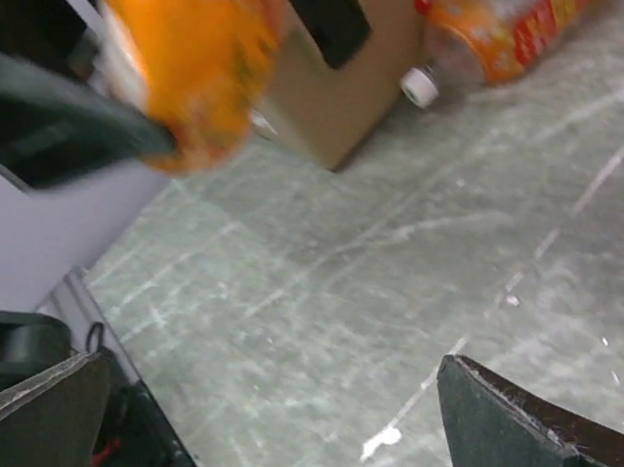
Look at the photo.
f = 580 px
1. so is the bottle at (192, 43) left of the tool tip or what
Yep.
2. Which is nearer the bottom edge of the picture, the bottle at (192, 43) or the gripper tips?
The gripper tips.
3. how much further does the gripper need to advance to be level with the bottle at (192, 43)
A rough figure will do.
11cm.
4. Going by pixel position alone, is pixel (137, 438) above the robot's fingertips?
Nope.
